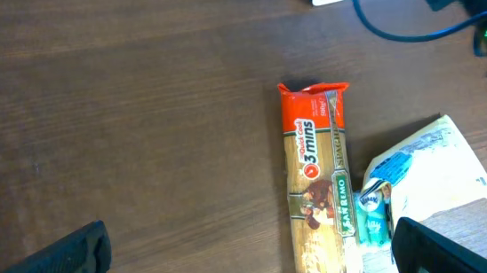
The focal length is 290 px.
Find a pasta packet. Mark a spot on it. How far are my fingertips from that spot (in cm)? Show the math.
Where the fingertips would meet: at (250, 235), depth ~ 9.5 cm
Pasta packet: at (320, 195), depth ~ 35.3 cm
Ahead = object depth - fingertip depth = 35.3 - 9.5 = 25.8 cm
Right of the fingertips ~ 8.3 cm
Down from the fingertips ~ 4.2 cm
Total distance = sqrt(ahead**2 + right**2 + down**2) = sqrt(25.8**2 + 8.3**2 + 4.2**2) = 27.4 cm
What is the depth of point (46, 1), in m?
0.37
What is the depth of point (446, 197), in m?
0.37
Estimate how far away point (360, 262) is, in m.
0.36
